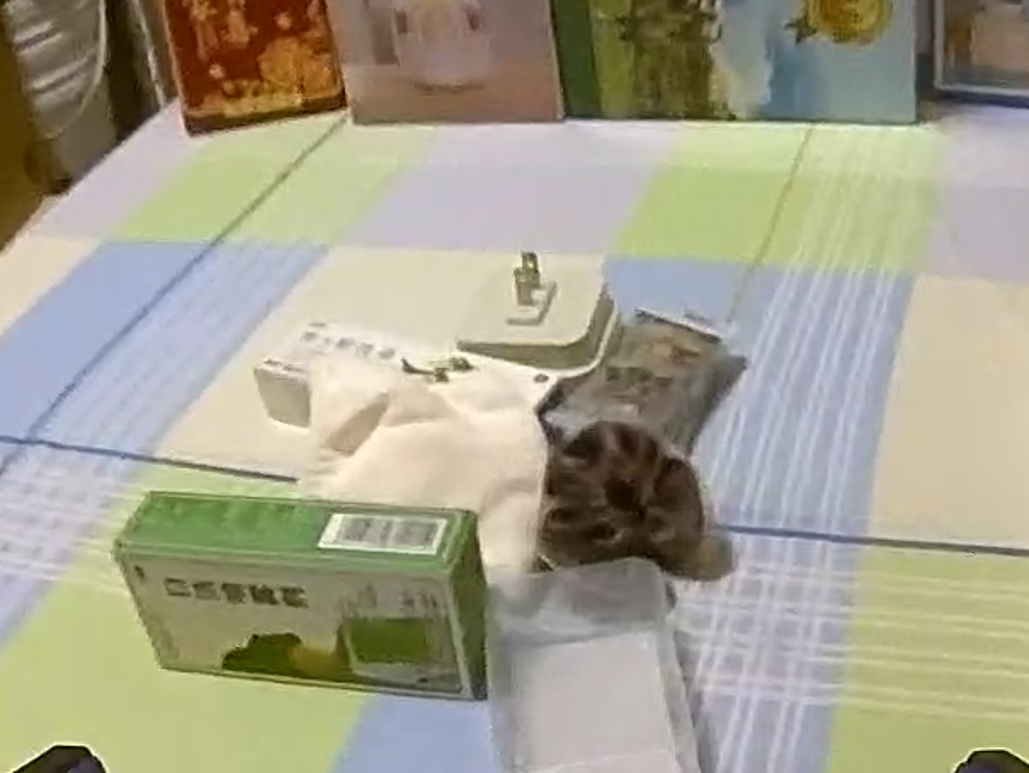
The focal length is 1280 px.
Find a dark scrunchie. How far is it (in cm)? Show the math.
Position in the image: (621, 498)
Edge pixels: (545, 490), (705, 501)
Apparent size = sqrt((705 - 545)^2 + (501 - 490)^2) = 160 px
Real size ≈ 5.3 cm
Depth = focal length * real size / apparent size = 1280 * 5.3 / 160 = 42.4 cm
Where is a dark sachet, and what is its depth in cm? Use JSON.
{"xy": [655, 366], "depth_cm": 48.5}
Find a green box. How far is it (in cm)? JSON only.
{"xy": [308, 596], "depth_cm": 38.5}
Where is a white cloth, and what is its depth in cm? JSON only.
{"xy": [439, 452], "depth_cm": 43.0}
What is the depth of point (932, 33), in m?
0.666
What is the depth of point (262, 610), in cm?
39.3
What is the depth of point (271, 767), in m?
0.384
